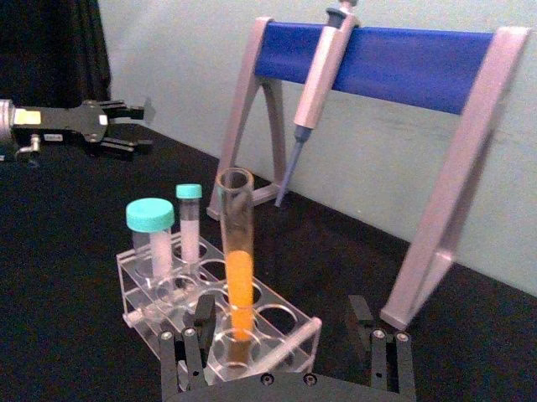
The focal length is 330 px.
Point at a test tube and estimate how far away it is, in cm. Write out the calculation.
Pixel: (189, 193)
Opposite edges: (189, 184), (189, 263)
Apparent size = 263 - 184 = 79 px
Real size ~ 7.0 cm
Depth = focal length * real size / apparent size = 330 * 7.0 / 79 = 29.2 cm
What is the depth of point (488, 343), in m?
0.314
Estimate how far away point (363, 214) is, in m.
0.516
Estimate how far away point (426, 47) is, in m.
0.295
